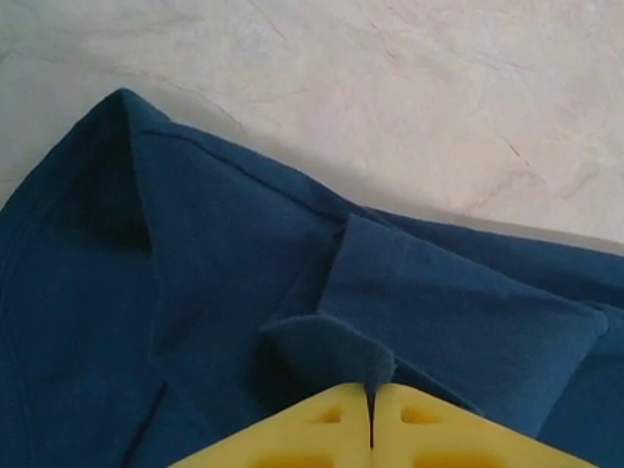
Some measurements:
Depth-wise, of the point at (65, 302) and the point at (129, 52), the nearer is the point at (65, 302).
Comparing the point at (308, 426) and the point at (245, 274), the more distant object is the point at (245, 274).
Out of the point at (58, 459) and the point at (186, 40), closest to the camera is the point at (58, 459).
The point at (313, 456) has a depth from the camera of 3 in.
